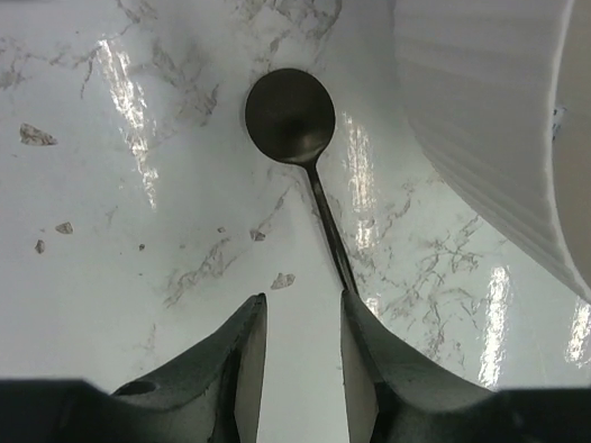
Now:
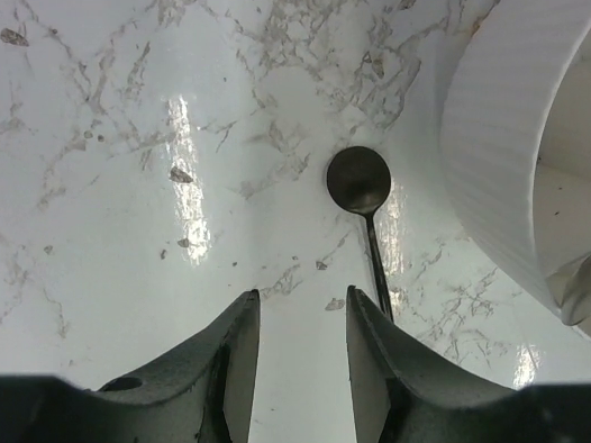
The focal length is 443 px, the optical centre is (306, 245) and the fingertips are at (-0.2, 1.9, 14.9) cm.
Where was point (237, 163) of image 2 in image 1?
[116, 110]
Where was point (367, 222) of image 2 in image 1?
[309, 174]
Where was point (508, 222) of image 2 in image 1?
[509, 174]
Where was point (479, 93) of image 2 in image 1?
out of view
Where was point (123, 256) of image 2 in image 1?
out of view
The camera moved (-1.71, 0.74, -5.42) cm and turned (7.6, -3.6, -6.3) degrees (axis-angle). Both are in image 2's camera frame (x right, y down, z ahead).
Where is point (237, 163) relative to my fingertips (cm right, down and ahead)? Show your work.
Match in image 1: (116, 110)
Lens distortion: small
Corrected for the turn = (116, 110) rotated by (-7.6, 3.6, 6.3) degrees = (165, 157)
Shift in x = 165 - 237 = -72 px
Pixels from centre = 165 - 306 = -141 px
Depth = (focal length × move right - pixels from centre × move ahead) / shift = (443 × (-1.71) - (-141) × (-5.42)) / (-72) = (-757.53 - 764.22) / (-72) = -1521.75 / (-72) = 21.1 cm
Right of the camera = (x - centre x) × depth / focal length = (237 - 306) × 21.1 / 443 = -3.3 cm
Down from the camera = (y - centre y) × depth / focal length = (163 - 245) × 21.1 / 443 = -3.9 cm
Offset = (right, down, depth) - fingertips = (-3.3, -3.9, 21.1) - (-0.2, 1.9, 14.9) = (-3.1, -5.8, 6.2) cm
Between the fingers? no
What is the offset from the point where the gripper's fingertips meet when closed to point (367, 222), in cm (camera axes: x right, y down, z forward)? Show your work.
Match in image 1: (309, 174)
Lens distortion: small
Corrected for the turn = (309, 174) rotated by (-7.6, 3.6, 6.3) degrees = (341, 235)
Shift in x = 341 - 367 = -26 px
Pixels from centre = 341 - 306 = 35 px
Depth = (focal length × move right - pixels from centre × move ahead) / shift = (443 × (-1.71) - 35 × (-5.42)) / (-26) = (-757.53 - (-189.7)) / (-26) = -567.83 / (-26) = 21.8 cm
Right of the camera = (x - centre x) × depth / focal length = (367 - 306) × 21.8 / 443 = 3.0 cm
Down from the camera = (y - centre y) × depth / focal length = (222 - 245) × 21.8 / 443 = -1.1 cm
Offset = (right, down, depth) - fingertips = (3.0, -1.1, 21.8) - (-0.2, 1.9, 14.9) = (3.2, -3.0, 6.9) cm
Between the fingers? no
